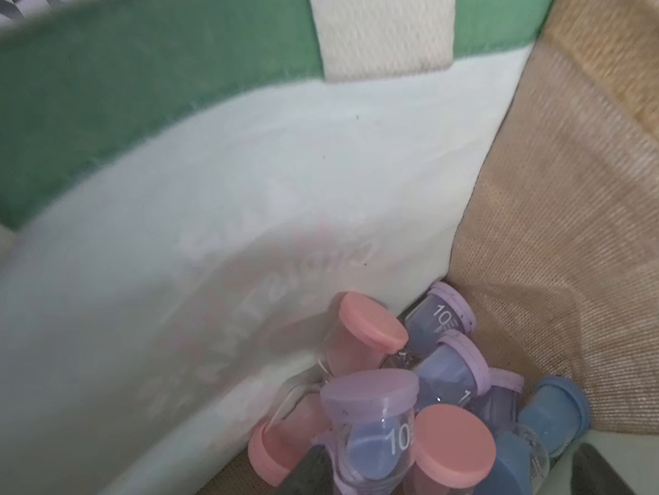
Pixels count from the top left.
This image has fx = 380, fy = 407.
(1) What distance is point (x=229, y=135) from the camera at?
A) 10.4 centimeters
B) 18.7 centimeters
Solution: A) 10.4 centimeters
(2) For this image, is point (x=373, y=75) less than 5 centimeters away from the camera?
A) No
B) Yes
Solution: A) No
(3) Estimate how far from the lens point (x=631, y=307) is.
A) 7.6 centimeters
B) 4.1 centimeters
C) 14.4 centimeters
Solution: C) 14.4 centimeters
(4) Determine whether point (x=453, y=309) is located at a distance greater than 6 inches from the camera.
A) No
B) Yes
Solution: B) Yes
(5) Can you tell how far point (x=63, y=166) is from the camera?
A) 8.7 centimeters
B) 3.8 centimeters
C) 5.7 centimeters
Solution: A) 8.7 centimeters
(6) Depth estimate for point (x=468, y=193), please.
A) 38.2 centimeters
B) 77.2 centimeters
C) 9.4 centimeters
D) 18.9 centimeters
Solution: D) 18.9 centimeters
